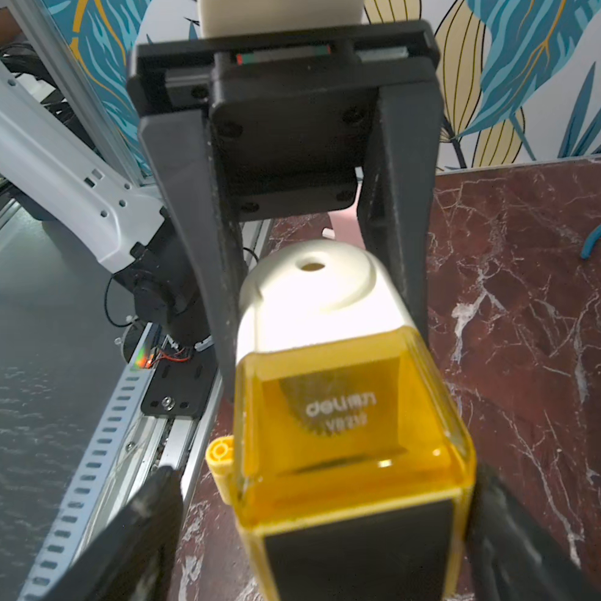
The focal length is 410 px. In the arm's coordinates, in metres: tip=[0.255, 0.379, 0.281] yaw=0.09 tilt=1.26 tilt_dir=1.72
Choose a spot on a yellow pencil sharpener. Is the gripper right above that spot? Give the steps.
Yellow pencil sharpener: pixel (341, 468)
Going straight down, the gripper lands at: (320, 485)
Error right in the image ≈ 0.008 m
Error up in the image ≈ -0.004 m
Image right, in the arm's axes = (cos(yaw), sin(yaw)) = (cos(0.09), sin(0.09)) = (0.996, 0.090)
Image up, in the arm's axes = (-sin(yaw), cos(yaw)) = (-0.090, 0.996)
Move = error right · image right + error up · image up = 0.008 · (0.996, 0.090) + (-0.004) · (-0.090, 0.996) = (0.008, -0.003) m
Goal = tip + move = (0.255, 0.379) + (0.008, -0.003) = (0.263, 0.376) m
Distance to move = √(0.008² + (-0.003)²) = 0.009 m
Lined up (within 0.02 m)? 0.009 < 0.02, so yes
